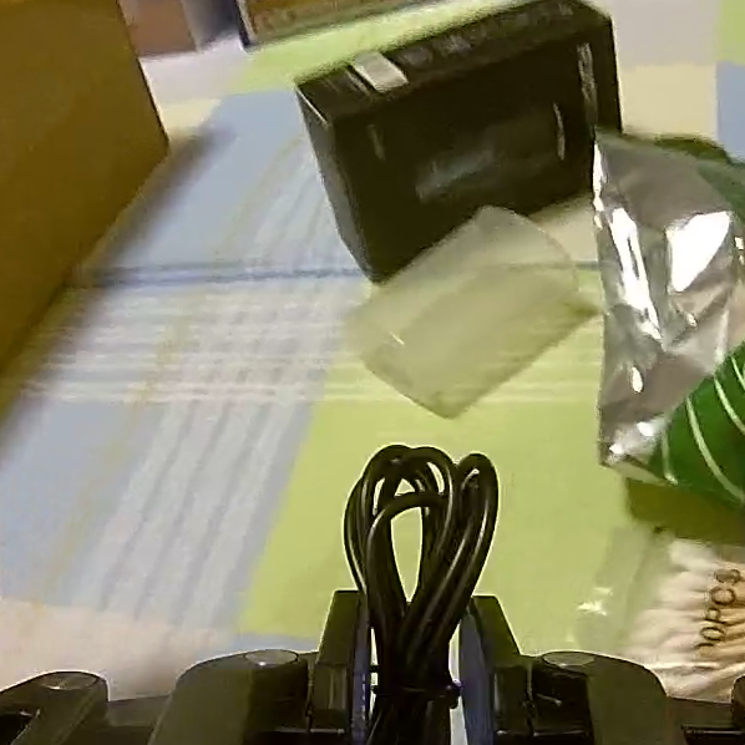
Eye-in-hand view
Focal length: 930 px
With respect to the picture, does the silver foil bag at [715, 300] head down or up to reach the black box at [460, 120]?
up

one word, left or right: which side of the silver foil bag at [715, 300] is the black box at [460, 120] on in the picture?
left

Given a 0.13 meters finger opening, is the black box at [460, 120] narrow enough?
yes

